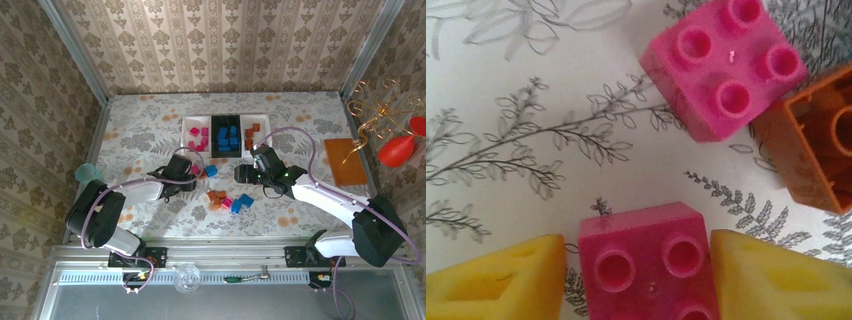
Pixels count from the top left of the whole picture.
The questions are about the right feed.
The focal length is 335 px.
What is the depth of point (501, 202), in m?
0.10
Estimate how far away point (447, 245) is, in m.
0.09
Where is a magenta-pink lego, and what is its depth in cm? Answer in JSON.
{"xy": [649, 272], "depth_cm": 7.8}
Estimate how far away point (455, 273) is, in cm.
7.0
